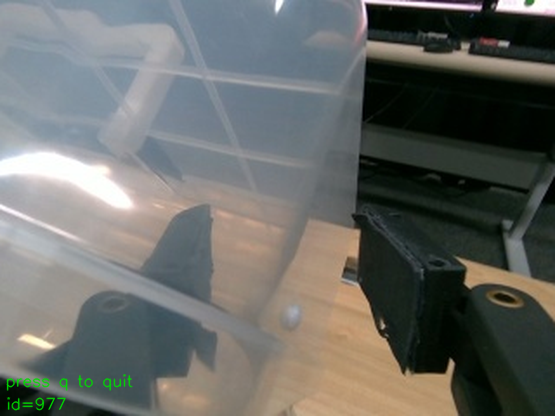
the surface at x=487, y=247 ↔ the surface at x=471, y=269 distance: 1350 mm
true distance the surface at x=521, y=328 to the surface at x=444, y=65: 1162 mm
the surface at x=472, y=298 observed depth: 70 mm
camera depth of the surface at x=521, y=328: 63 mm
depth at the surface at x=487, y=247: 1632 mm
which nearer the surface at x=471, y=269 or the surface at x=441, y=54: the surface at x=471, y=269
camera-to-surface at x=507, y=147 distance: 1556 mm
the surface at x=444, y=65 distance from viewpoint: 1063 mm
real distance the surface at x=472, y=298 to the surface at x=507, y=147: 1746 mm
